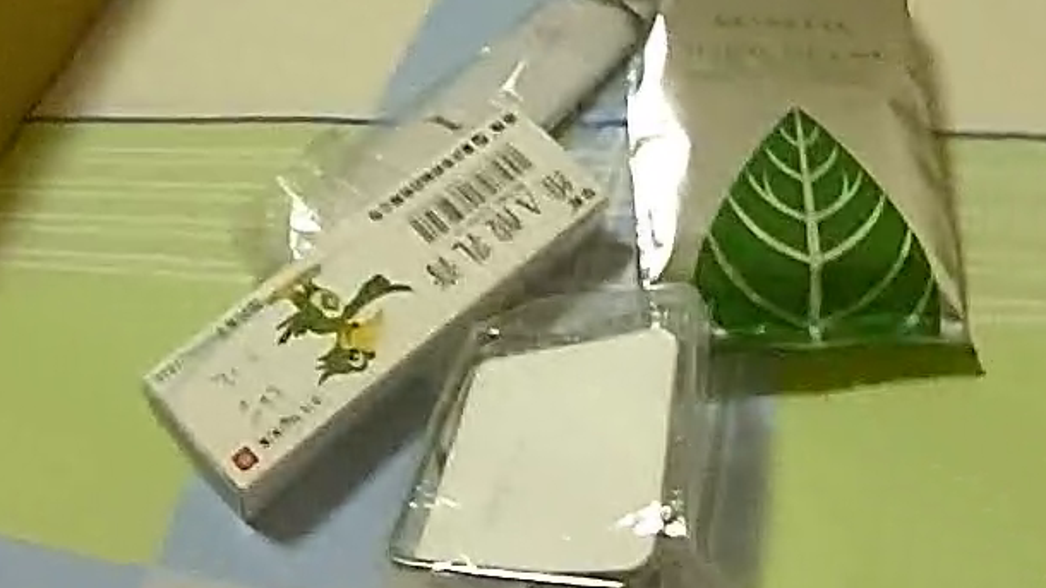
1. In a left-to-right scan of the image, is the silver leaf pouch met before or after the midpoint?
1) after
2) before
1
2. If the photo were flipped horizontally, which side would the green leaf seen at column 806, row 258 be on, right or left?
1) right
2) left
2
